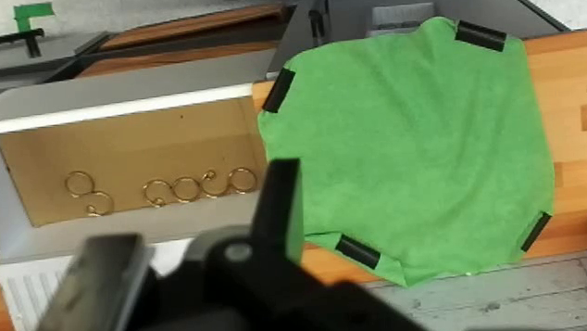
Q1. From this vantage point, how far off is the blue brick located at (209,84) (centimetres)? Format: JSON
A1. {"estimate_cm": null}

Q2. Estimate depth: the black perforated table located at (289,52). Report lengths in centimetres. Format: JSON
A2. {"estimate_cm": null}

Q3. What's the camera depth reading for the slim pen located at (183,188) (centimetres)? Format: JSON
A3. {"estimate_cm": null}

Q4. Would point (66,168) be more than 200 cm from the camera in this shot? Format: JSON
A4. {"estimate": false}

Q5. Which sits closer to the camera, point (290,31) or the green towel located at (416,144), in this frame? Format: JSON
A5. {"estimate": "green towel located at (416,144)"}

Q6. Let me know the depth of point (489,235). Report lengths in centimetres. Format: JSON
A6. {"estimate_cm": 73.3}

